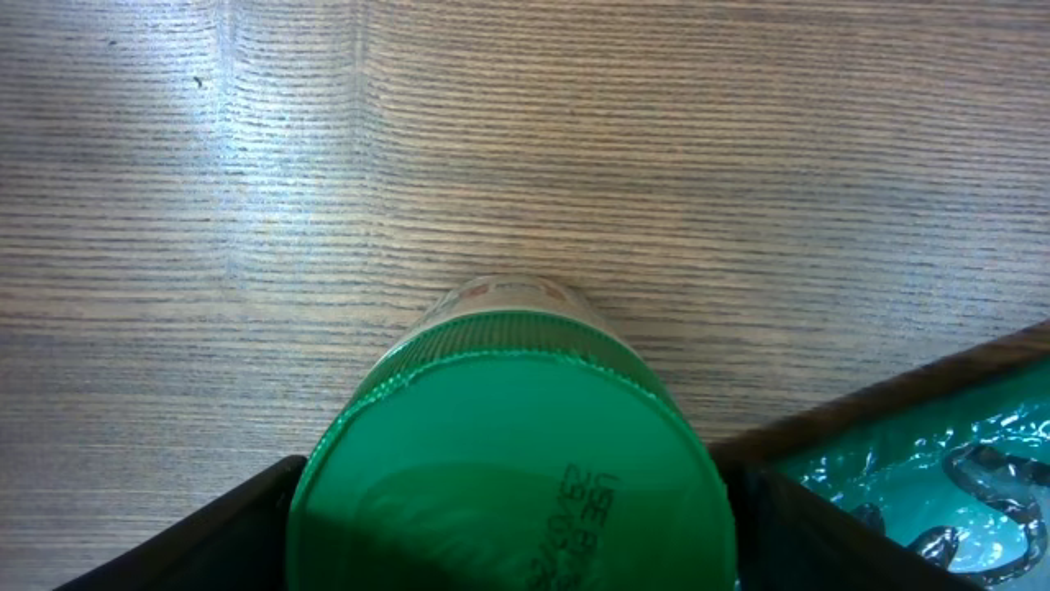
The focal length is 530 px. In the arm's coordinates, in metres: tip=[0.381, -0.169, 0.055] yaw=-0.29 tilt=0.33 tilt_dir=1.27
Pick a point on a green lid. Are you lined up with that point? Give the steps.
Green lid: at (512, 475)
Going straight down, the gripper lands at: (521, 484)
Error right in the picture ≈ -0.001 m
Error up in the picture ≈ 0.011 m
Picture right, in the arm's axes = (cos(yaw), sin(yaw)) = (cos(-0.29), sin(-0.29)) = (0.958, -0.286)
Picture up, in the arm's axes = (-sin(yaw), cos(yaw)) = (0.286, 0.958)
Move = error right × picture right + error up × picture up = -0.001 × (0.958, -0.286) + 0.011 × (0.286, 0.958) = (0.002, 0.011) m
Target = tip + move = (0.381, -0.169) + (0.002, 0.011) = (0.383, -0.158) m
Distance to move = √(0.002² + 0.011²) = 0.011 m
Lined up (within 0.02 m)? 0.011 < 0.02, so yes
